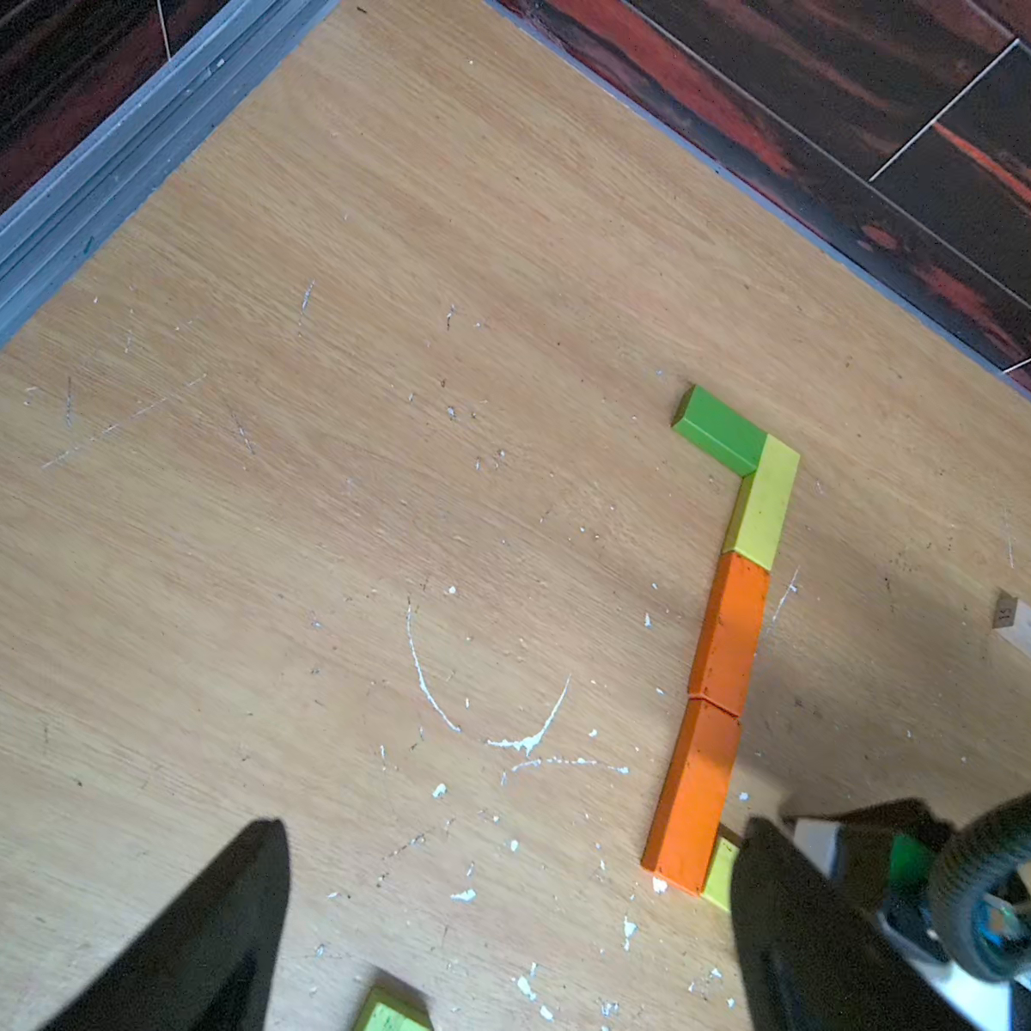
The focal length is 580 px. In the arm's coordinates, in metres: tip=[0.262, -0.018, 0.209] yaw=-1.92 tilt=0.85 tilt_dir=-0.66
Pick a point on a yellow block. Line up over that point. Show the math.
Yellow block: at (766, 488)
Spot straight below the gripper: (359, 771)
Error right in the picture ≈ 0.252 m
Error up in the picture ≈ 0.160 m
Picture right, in the arm's axes = (cos(yaw), sin(yaw)) = (cos(-1.92), sin(-1.92)) = (-0.342, -0.940)
Picture up, in the arm's axes = (-sin(yaw), cos(yaw)) = (0.940, -0.342)
Move = error right × picture right + error up × picture up = 0.252 × (-0.342, -0.940) + 0.160 × (0.940, -0.342) = (0.064, -0.292) m
New position = tip + move = (0.262, -0.018) + (0.064, -0.292) = (0.326, -0.310) m
Distance to move = √(0.064² + (-0.292)²) = 0.299 m
Lined up to begin with (within 0.02 m)? 0.299 ≥ 0.02, so no
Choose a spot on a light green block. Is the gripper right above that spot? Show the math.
Light green block: at (710, 423)
Spot straight below the gripper: (359, 771)
Error right in the picture ≈ 0.211 m
Error up in the picture ≈ 0.197 m
Picture right, in the arm's axes = (cos(yaw), sin(yaw)) = (cos(-1.92), sin(-1.92)) = (-0.342, -0.940)
Picture up, in the arm's axes = (-sin(yaw), cos(yaw)) = (0.940, -0.342)
Move = error right × picture right + error up × picture up = 0.211 × (-0.342, -0.940) + 0.197 × (0.940, -0.342) = (0.113, -0.266) m
New position = tip + move = (0.262, -0.018) + (0.113, -0.266) = (0.375, -0.284) m
Distance to move = √(0.113² + (-0.266)²) = 0.289 m
Lined up (within 0.02 m)? 0.289 ≥ 0.02, so no
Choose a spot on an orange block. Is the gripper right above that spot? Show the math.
Orange block: at (710, 739)
Spot straight below the gripper: (359, 771)
Error right in the picture ≈ 0.189 m
Error up in the picture ≈ 0.012 m
Picture right, in the arm's axes = (cos(yaw), sin(yaw)) = (cos(-1.92), sin(-1.92)) = (-0.342, -0.940)
Picture up, in the arm's axes = (-sin(yaw), cos(yaw)) = (0.940, -0.342)
Move = error right × picture right + error up × picture up = 0.189 × (-0.342, -0.940) + 0.012 × (0.940, -0.342) = (-0.053, -0.182) m
New position = tip + move = (0.262, -0.018) + (-0.053, -0.182) = (0.209, -0.200) m
Distance to move = √((-0.053)² + (-0.182)²) = 0.190 m
Lined up (within 0.02 m)? 0.190 ≥ 0.02, so no
